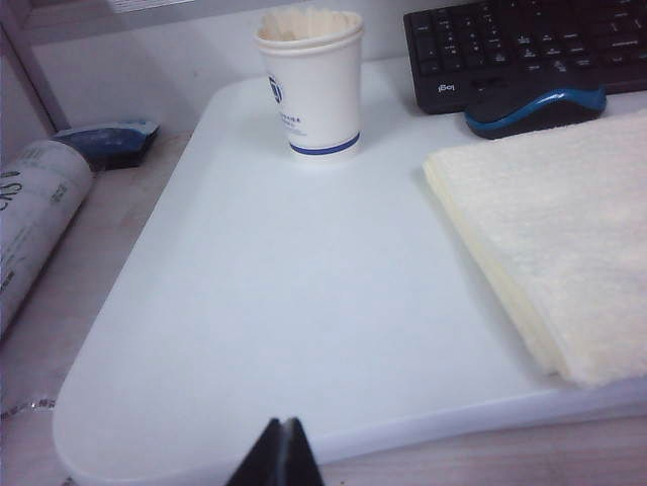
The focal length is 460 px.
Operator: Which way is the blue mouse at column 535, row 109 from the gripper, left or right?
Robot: Right
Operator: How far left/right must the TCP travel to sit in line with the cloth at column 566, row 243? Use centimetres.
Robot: Right 12 cm
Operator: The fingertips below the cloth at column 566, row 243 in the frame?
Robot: Yes
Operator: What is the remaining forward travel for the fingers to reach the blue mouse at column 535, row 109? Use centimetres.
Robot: 26 cm
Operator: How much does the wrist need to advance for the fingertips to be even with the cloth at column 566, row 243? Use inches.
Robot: 5 in
